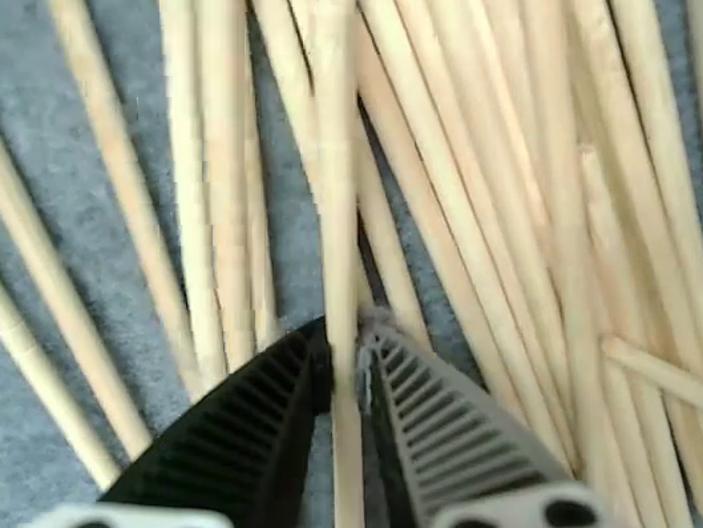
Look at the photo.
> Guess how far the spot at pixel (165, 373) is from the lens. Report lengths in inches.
5.3in or so.
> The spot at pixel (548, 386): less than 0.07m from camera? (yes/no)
no
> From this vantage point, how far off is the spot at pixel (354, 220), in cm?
I'd say 10.9cm.
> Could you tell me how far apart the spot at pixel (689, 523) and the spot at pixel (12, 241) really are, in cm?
Approximately 16.9cm.
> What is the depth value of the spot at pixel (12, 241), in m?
Roughly 0.119m from the viewpoint.
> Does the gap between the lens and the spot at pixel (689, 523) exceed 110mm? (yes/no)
yes
